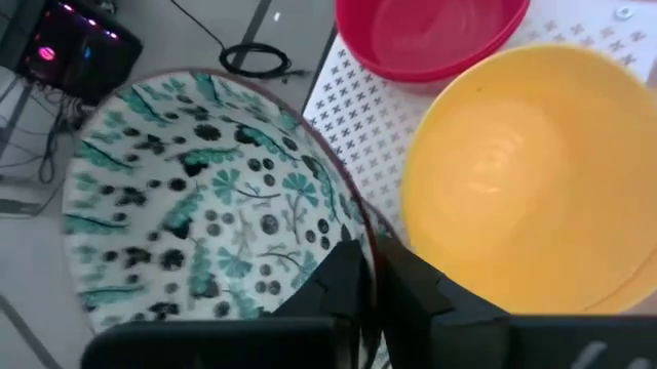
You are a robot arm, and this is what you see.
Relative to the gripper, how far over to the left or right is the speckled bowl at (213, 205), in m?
left: 0.071
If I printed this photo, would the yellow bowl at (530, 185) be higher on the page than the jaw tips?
yep
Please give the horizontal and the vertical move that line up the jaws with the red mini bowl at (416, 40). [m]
right: 0.055, then up: 0.075
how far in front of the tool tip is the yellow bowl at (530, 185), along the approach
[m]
0.101
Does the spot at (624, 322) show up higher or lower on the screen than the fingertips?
lower
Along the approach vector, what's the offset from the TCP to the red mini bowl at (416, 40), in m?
0.181
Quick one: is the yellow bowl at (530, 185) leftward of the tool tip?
nope
